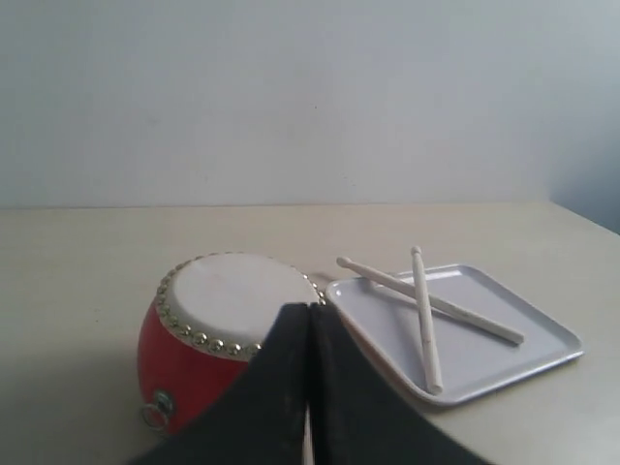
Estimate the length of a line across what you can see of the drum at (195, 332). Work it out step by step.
Physical span ≈ 13.2 cm
Opposite edges: (139, 385), (274, 259)
Apparent span = √((274 − 139)² + (385 − 259)²) = 185 px
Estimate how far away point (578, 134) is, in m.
1.03
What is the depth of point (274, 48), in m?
0.66
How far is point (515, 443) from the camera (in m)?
0.40
